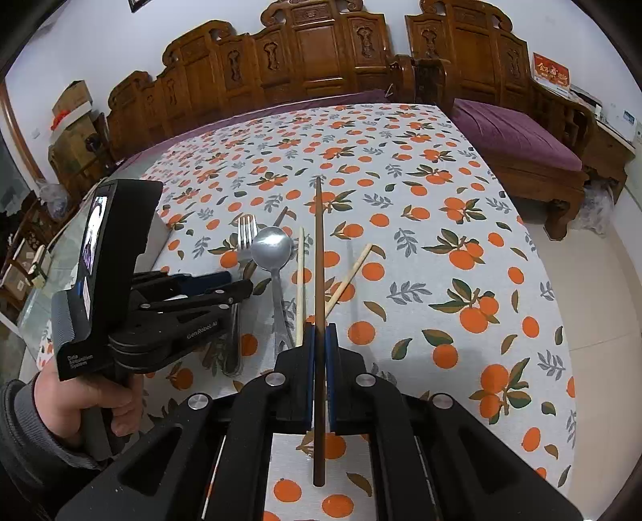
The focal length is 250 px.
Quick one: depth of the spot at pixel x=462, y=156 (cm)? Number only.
32.8

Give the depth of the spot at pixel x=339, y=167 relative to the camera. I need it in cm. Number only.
34.8

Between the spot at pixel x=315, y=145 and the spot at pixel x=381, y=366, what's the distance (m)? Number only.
0.387

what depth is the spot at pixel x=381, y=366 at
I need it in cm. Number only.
17.3

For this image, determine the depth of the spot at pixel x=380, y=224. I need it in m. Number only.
0.262

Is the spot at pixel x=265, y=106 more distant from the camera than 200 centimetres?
No.

